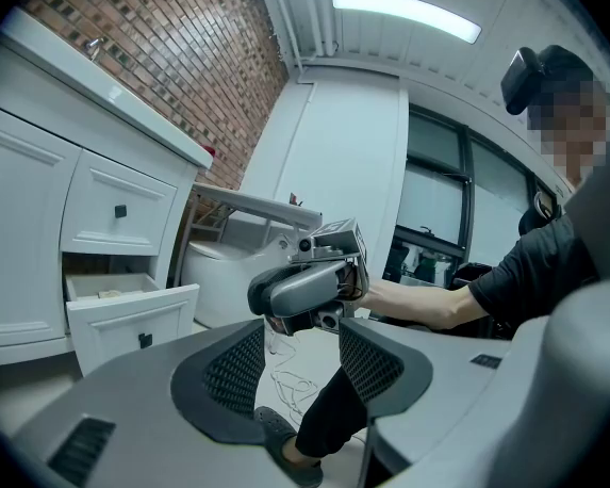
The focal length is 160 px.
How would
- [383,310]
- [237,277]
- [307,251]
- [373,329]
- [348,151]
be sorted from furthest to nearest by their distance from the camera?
[348,151] → [237,277] → [383,310] → [307,251] → [373,329]

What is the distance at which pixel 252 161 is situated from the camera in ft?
4.784

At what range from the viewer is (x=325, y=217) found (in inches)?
51.02

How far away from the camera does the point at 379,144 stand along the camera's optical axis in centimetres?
128.7

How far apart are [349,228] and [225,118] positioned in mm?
1363

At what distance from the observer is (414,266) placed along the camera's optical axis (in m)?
1.532

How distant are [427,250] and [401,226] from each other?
1.321 ft

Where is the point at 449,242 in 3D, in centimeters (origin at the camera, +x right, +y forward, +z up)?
(169.5, 150.7, 0.8)

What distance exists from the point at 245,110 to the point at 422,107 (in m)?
2.141

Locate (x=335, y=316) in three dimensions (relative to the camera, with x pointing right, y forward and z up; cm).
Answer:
(4.0, 19.6, -9.5)

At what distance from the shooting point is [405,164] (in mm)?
1238

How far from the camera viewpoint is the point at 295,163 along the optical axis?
1378 millimetres

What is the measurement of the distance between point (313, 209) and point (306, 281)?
1220 mm

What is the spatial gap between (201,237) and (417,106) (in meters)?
2.850

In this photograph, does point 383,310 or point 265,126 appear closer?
point 383,310

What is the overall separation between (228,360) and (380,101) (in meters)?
2.250

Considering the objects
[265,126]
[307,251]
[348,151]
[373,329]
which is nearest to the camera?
[373,329]

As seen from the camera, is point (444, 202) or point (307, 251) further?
point (444, 202)

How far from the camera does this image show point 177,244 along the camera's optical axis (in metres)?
0.919

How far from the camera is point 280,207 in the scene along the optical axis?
689 mm

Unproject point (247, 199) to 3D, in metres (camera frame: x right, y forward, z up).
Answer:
(-0.273, 0.721, 0.209)

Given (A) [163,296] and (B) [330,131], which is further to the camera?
(B) [330,131]

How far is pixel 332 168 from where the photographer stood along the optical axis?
4.347 ft
